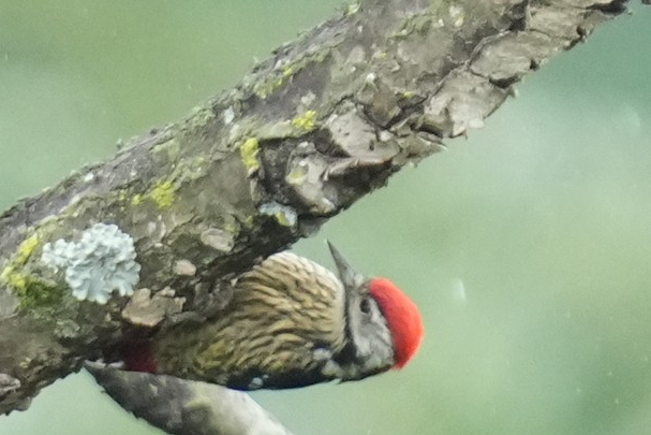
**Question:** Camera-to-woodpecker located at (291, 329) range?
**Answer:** It's roughly 617 millimeters from the lens.

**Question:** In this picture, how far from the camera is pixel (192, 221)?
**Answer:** That's 457 millimeters.

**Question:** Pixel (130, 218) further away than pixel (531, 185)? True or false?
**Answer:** false

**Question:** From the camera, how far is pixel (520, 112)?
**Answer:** Pixel (520, 112) sits about 702 millimeters away.

